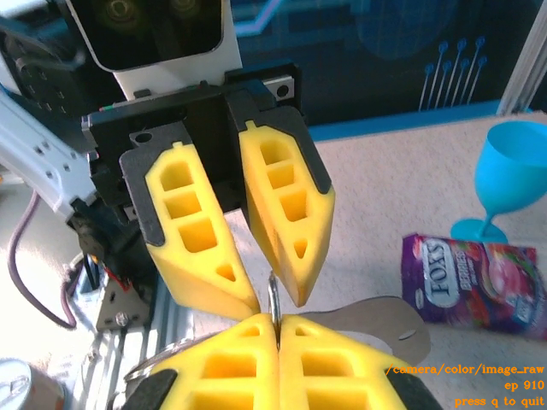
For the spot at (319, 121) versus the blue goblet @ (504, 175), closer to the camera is the blue goblet @ (504, 175).
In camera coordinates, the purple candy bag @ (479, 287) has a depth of 389 mm.
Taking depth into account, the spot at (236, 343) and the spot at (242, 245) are 433 mm apart.
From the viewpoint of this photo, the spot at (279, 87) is 157 mm away.
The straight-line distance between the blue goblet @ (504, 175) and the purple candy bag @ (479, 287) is 133 mm.
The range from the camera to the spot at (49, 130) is 361 mm.
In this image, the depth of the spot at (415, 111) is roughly 741 mm.
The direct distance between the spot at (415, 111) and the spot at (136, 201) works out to 756 mm.
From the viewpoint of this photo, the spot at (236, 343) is 73 mm away.
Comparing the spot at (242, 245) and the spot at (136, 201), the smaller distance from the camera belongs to the spot at (136, 201).
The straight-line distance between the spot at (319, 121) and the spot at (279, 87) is 594 mm.
